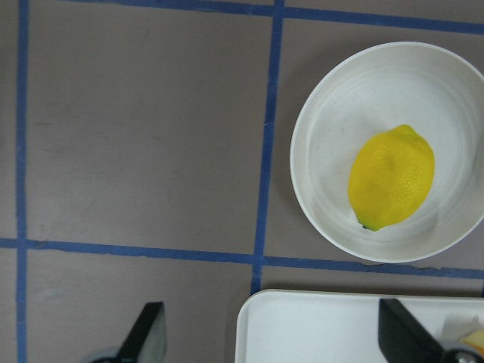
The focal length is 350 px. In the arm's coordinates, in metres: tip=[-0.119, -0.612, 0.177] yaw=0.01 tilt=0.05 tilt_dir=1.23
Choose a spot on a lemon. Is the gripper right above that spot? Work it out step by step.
Lemon: at (392, 169)
Spot straight below the gripper: (254, 228)
Offset right in the picture ≈ 0.110 m
Offset up in the picture ≈ 0.058 m
Picture right, in the arm's axes = (cos(yaw), sin(yaw)) = (cos(0.01), sin(0.01)) = (1.000, 0.010)
Picture up, in the arm's axes = (-sin(yaw), cos(yaw)) = (-0.010, 1.000)
Move = offset right · picture right + offset up · picture up = 0.110 · (1.000, 0.010) + 0.058 · (-0.010, 1.000) = (0.109, 0.059) m
New position = tip + move = (-0.119, -0.612) + (0.109, 0.059) = (-0.010, -0.553) m
Length of the move = √(0.109² + 0.059²) = 0.124 m
Lined up (within 0.02 m)? 0.124 ≥ 0.02, so no
